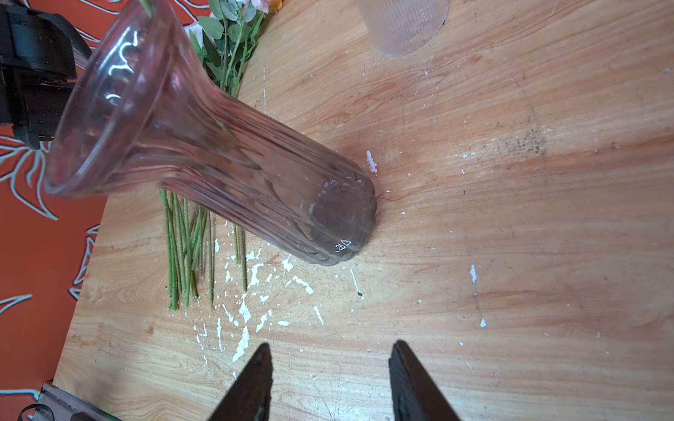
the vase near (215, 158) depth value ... 14 centimetres
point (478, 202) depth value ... 22 centimetres
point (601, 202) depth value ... 18 centimetres
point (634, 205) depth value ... 17 centimetres
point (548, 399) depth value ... 17 centimetres
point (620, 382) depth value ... 16 centimetres
